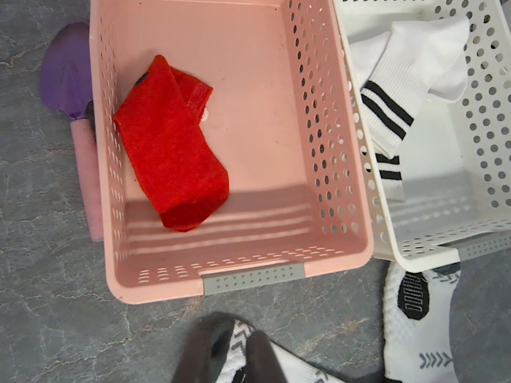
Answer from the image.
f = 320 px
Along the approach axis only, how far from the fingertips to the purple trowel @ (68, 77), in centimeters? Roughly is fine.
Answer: 24 centimeters.
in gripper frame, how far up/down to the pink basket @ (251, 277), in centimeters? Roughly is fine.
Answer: 9 centimeters down.
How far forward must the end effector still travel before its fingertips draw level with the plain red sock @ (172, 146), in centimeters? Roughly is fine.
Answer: 21 centimeters.
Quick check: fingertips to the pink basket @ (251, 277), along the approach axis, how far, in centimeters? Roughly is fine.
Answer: 12 centimeters.
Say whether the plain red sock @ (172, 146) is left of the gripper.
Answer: Yes.
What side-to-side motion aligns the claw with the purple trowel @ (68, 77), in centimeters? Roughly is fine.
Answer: 14 centimeters left.
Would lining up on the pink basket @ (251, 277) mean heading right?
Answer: Yes.
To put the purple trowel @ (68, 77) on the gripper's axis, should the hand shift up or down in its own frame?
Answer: Up.
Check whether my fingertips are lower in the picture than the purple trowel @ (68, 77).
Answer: Yes.
